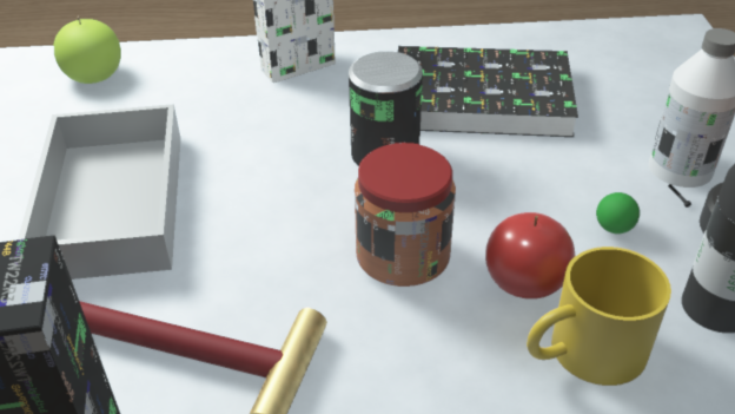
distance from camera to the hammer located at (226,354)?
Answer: 25.8 inches
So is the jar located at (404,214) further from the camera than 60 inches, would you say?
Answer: no
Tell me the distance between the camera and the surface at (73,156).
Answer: 35.0 inches
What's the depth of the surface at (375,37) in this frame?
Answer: 42.6 inches
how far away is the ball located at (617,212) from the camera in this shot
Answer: 30.1 inches
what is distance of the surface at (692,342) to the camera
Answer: 27.2 inches
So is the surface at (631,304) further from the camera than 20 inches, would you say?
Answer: yes
